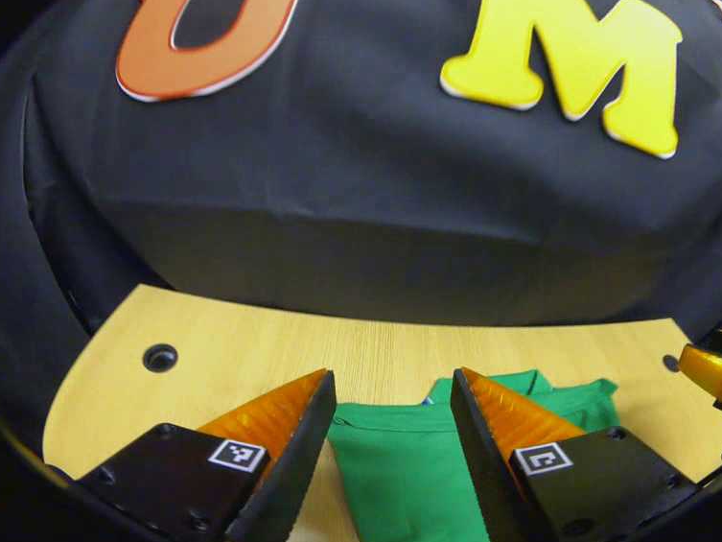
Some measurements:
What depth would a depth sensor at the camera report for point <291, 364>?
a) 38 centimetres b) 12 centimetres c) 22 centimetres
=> a) 38 centimetres
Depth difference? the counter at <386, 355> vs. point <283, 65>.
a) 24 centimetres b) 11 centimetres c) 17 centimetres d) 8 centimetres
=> c) 17 centimetres
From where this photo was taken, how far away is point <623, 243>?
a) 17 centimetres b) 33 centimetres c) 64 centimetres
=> b) 33 centimetres
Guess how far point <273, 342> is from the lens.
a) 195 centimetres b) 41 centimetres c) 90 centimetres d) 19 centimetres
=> b) 41 centimetres
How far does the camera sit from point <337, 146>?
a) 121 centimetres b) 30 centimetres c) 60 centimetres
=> b) 30 centimetres
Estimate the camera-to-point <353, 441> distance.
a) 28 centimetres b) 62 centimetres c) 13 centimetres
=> a) 28 centimetres
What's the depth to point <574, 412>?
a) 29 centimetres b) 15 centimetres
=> a) 29 centimetres
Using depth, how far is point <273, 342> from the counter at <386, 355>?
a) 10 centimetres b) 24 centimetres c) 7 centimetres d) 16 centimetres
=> d) 16 centimetres
